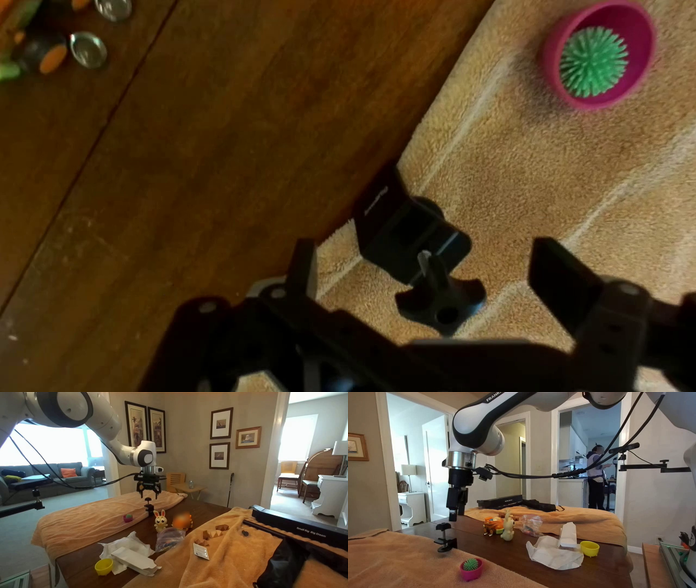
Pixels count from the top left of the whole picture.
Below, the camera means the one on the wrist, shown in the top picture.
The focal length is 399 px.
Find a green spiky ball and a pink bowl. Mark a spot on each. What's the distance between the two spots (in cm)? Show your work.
Green spiky ball: at (595, 60), depth: about 22.1 cm
Pink bowl: at (644, 49), depth: about 22.3 cm
Offset across the image: about 3.0 cm
Depth offset = 22.3 - 22.1 = 0.2 cm
Total distance = sqrt(offset across the image^2 + depth offset^2) = sqrt(3.0^2 + 0.2^2) = 3.0 cm
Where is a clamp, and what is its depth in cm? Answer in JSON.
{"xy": [405, 235], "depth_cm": 23.2}
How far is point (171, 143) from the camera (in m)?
0.27
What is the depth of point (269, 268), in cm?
31.3
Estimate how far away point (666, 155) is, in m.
0.28
